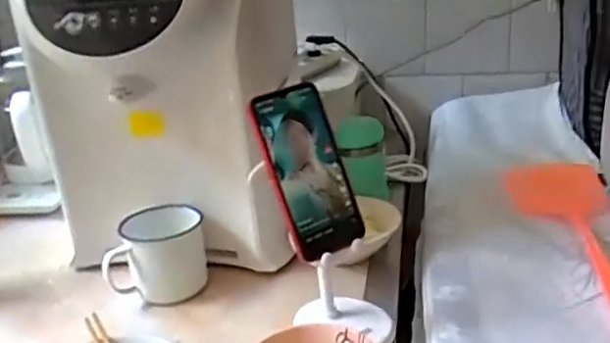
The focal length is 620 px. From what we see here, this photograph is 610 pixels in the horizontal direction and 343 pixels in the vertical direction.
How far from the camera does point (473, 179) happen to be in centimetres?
91.6

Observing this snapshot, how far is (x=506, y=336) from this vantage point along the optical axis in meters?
0.592

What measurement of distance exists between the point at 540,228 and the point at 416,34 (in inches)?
18.88

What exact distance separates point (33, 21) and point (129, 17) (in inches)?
4.25

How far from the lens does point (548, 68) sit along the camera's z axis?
105.9 centimetres

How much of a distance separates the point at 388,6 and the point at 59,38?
2.039ft

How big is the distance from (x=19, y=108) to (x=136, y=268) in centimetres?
37.4

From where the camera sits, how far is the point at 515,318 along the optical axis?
627 mm

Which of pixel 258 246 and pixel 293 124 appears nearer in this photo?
pixel 293 124

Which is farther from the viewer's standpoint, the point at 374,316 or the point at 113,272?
the point at 113,272

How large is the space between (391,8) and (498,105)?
0.824 ft

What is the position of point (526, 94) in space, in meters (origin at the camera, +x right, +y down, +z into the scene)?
(0.382, -0.133, 1.068)

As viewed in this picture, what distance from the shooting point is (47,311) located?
0.702m

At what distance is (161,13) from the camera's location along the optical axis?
0.606 metres

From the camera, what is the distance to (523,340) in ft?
1.926

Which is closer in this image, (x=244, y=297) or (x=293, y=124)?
(x=293, y=124)

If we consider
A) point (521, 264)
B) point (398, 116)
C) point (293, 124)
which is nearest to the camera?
point (293, 124)

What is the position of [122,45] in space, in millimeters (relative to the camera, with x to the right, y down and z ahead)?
(-185, -128, 626)

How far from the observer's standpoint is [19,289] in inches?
31.87

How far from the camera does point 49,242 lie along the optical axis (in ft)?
3.025

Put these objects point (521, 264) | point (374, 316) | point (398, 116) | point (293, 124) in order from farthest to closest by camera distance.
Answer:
point (398, 116)
point (521, 264)
point (374, 316)
point (293, 124)

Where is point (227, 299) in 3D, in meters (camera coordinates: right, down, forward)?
(-0.098, 0.161, 0.779)

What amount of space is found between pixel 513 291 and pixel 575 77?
450 millimetres
